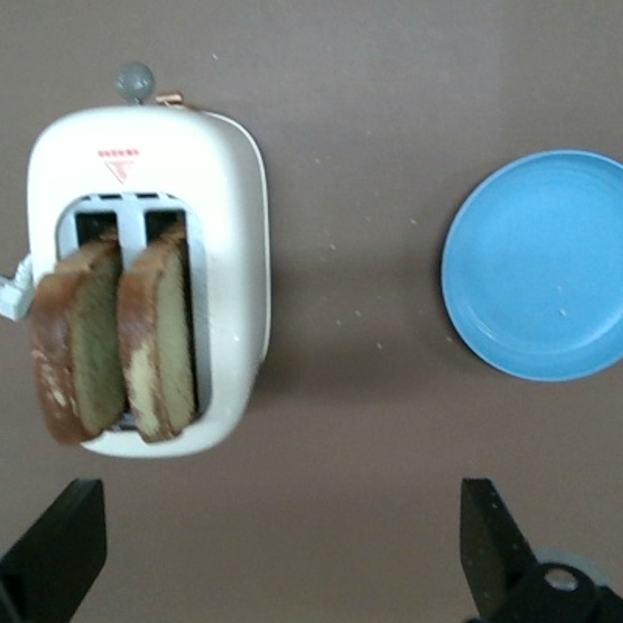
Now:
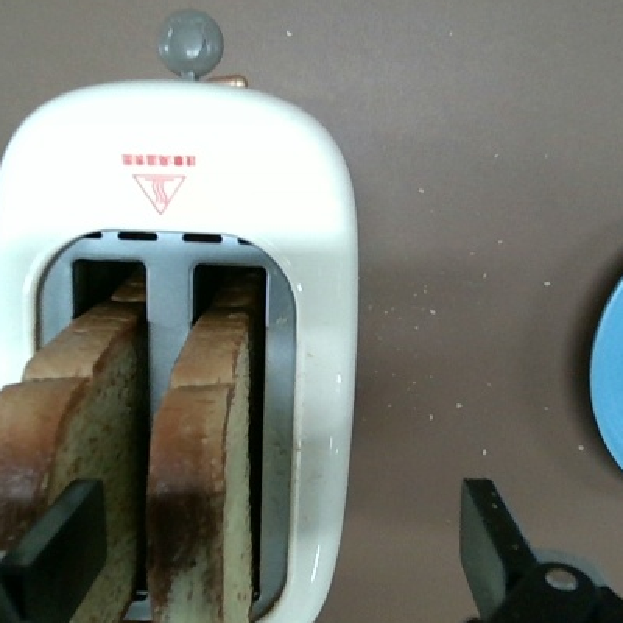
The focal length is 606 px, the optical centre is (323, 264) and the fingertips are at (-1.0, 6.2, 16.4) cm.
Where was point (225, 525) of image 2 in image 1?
[158, 333]
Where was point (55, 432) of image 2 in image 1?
[71, 293]
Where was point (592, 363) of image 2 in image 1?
[442, 274]
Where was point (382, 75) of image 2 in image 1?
[283, 81]
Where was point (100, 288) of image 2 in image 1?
[93, 231]
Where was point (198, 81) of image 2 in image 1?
[141, 104]
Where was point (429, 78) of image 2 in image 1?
[316, 81]
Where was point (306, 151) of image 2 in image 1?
[202, 143]
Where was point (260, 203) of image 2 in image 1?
[178, 174]
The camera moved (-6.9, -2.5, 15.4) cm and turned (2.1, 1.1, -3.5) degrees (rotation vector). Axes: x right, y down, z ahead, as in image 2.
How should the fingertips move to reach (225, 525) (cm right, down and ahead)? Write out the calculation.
Match in image 1: (158, 333)
Lens distortion: small
Corrected for the turn = (158, 333) rotated by (-2.1, -1.1, 3.5) degrees = (140, 345)
Shift in y = 345 − 525 = -180 px
Pixels from centre = 345 − 264 = 81 px
Depth = (focal length × move down − pixels from centre × move ahead) ÷ shift = (606 × (-2.5) − 81 × 15.4) ÷ (-180) = (-1515 − 1247.4) ÷ (-180) = -2762.4 ÷ (-180) = 15.3 cm
Right of the camera = (x − centre x) × depth ÷ focal length = (225 − 323) × 15.3 ÷ 606 = -2.5 cm
Down from the camera = (y − centre y) × depth ÷ focal length = (525 − 264) × 15.3 ÷ 606 = 6.6 cm
Offset = (right, down, depth) − fingertips = (-2.5, 6.6, 15.3) − (-1.0, 6.2, 16.4) = (-1.5, 0.4, -1.1) cm
Would the fingertips close on that exact spot? yes
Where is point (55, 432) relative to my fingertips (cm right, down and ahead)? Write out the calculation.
Match in image 1: (71, 293)
Lens distortion: small
Corrected for the turn = (71, 293) rotated by (-2.1, -1.1, 3.5) degrees = (55, 300)
Shift in y = 300 − 432 = -132 px
Pixels from centre = 300 − 264 = 36 px
Depth = (focal length × move down − pixels from centre × move ahead) ÷ shift = (606 × (-2.5) − 36 × 15.4) ÷ (-132) = (-1515 − 554.4) ÷ (-132) = -2069.4 ÷ (-132) = 15.7 cm
Right of the camera = (x − centre x) × depth ÷ focal length = (55 − 323) × 15.7 ÷ 606 = -6.9 cm
Down from the camera = (y − centre y) × depth ÷ focal length = (432 − 264) × 15.7 ÷ 606 = 4.4 cm
Offset = (right, down, depth) − fingertips = (-6.9, 4.4, 15.7) − (-1.0, 6.2, 16.4) = (-5.9, -1.8, -0.7) cm
Would the fingertips close on that exact spot? no
